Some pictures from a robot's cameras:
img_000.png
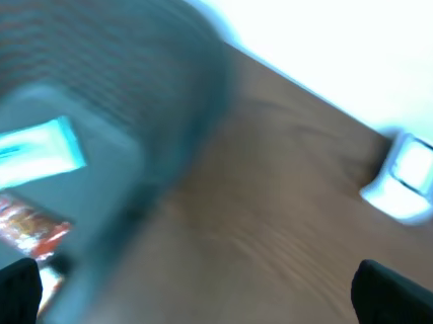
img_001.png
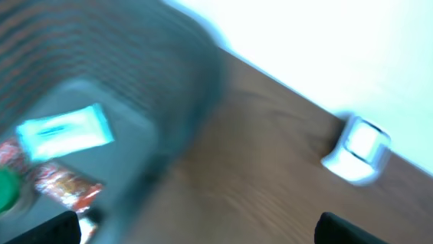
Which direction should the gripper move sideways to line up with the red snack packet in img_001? left
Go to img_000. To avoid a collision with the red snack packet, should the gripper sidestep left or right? right
